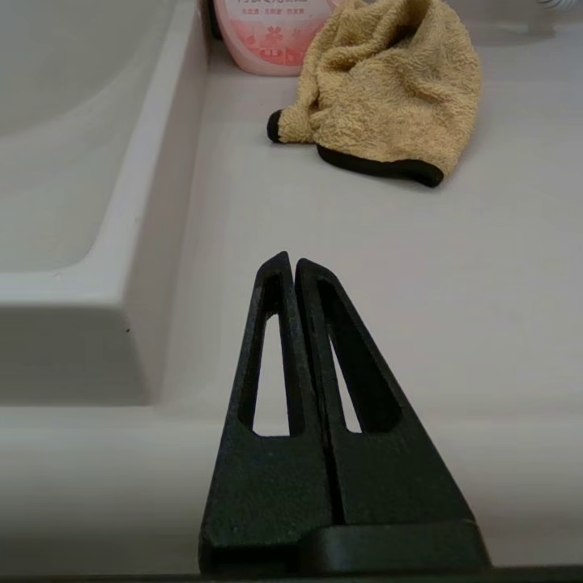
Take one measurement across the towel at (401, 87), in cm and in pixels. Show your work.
Actual span ~ 12.1 cm
Opposite edges: (308, 51), (476, 116)
Span in the image = sqrt((476 - 308)**2 + (116 - 51)**2) = 180 px
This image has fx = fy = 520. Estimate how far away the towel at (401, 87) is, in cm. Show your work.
Depth = focal length * actual span / span in the image = 520 * 12.1 / 180 = 35.0 cm
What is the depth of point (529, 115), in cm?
36.7
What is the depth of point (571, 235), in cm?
27.6
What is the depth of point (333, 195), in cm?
30.2
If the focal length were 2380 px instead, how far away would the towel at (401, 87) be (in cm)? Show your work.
Depth = focal length * actual span / span in the image = 2380 * 12.1 / 180 = 160.0 cm
